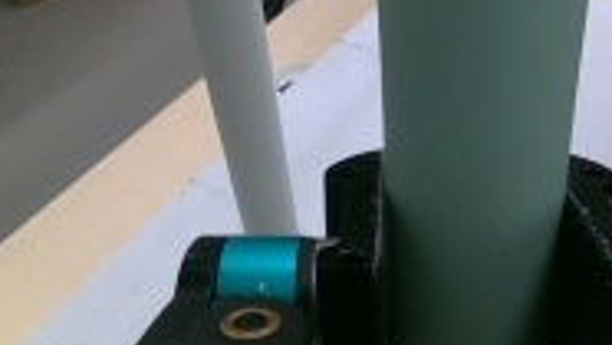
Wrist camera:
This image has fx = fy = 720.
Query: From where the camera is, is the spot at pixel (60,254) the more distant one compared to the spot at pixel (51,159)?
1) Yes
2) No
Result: 2)
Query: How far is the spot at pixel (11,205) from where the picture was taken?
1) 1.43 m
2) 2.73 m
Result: 1)
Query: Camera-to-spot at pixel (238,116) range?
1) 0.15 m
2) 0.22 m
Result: 2)
